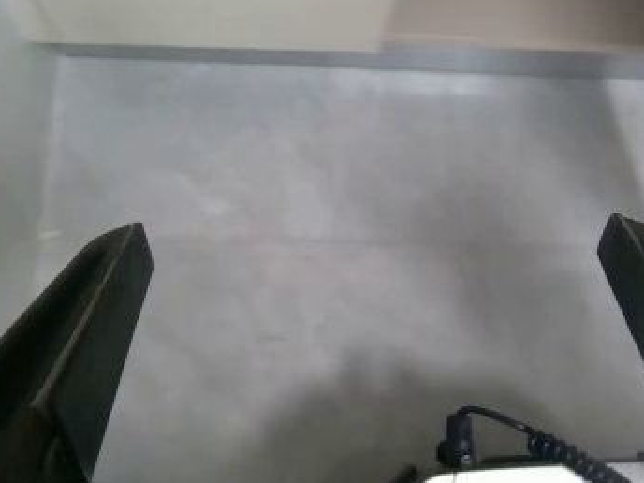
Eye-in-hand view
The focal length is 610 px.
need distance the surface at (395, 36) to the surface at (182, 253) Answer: approximately 38.6 cm
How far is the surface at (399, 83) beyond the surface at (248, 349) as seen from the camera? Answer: approximately 12.4 cm
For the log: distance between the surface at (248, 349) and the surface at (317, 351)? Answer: approximately 8.8 cm
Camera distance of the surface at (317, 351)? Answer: approximately 78.1 cm
